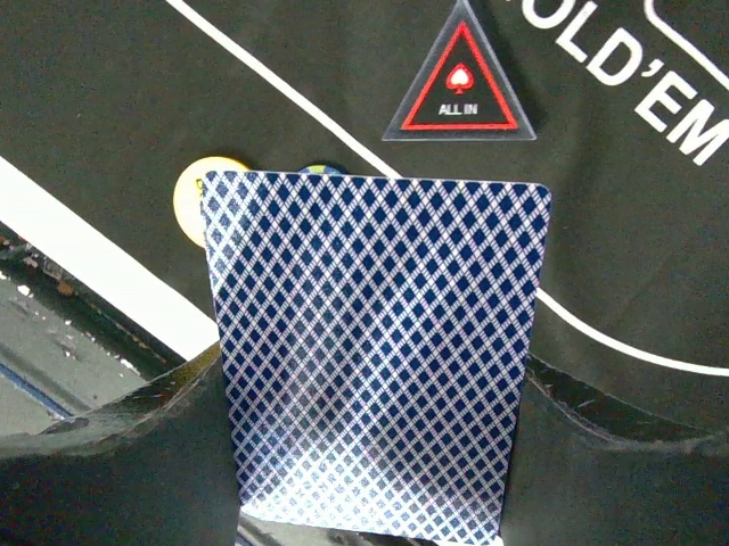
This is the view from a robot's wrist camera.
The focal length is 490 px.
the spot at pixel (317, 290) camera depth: 98 millimeters
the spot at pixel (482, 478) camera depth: 108 millimeters
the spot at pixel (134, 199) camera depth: 273 millimeters
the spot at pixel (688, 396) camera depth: 259 millimeters
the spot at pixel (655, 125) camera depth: 226 millimeters
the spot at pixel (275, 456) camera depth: 112 millimeters
